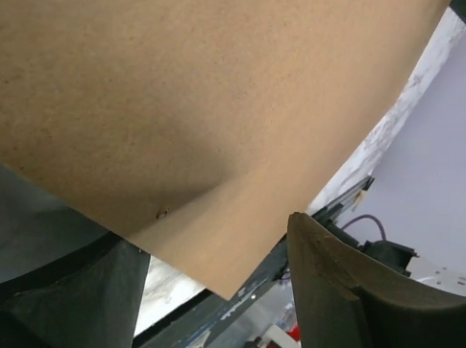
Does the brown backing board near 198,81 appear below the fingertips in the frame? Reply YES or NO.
NO
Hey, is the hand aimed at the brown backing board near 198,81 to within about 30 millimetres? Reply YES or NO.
NO
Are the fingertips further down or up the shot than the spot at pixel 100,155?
down
